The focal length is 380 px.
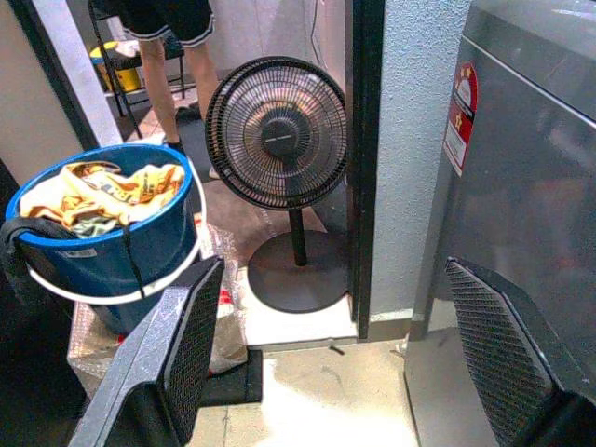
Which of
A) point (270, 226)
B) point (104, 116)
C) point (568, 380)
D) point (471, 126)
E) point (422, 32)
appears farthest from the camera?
point (104, 116)

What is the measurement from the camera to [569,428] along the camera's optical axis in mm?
69

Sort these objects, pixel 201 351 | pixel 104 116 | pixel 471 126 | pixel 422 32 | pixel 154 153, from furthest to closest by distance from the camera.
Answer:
pixel 104 116 > pixel 154 153 > pixel 422 32 > pixel 471 126 > pixel 201 351

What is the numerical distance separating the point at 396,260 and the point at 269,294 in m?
0.384

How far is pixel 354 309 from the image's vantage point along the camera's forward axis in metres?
0.905

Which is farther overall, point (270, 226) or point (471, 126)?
point (270, 226)

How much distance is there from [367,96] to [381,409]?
64.9 cm

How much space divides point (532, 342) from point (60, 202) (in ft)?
2.392

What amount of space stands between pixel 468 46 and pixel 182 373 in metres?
0.442

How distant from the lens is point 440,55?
53.9 cm

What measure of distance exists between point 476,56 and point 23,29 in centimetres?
138.3

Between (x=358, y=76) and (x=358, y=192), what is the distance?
0.204 meters

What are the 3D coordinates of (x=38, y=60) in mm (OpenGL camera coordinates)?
(-849, 523, -1238)

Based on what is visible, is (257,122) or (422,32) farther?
(257,122)

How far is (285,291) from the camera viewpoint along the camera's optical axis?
1.016 m

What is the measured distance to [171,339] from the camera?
0.251ft

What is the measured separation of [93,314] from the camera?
0.753 meters

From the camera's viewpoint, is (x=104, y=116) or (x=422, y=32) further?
(x=104, y=116)

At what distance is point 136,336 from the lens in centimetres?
8.0

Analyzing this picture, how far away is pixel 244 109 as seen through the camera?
0.798 metres

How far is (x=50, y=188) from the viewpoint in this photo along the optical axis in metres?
0.652

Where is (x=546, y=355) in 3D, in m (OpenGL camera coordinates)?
(0.048, -0.026, -0.072)

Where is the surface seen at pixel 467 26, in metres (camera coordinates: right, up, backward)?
(0.187, 0.213, -0.415)
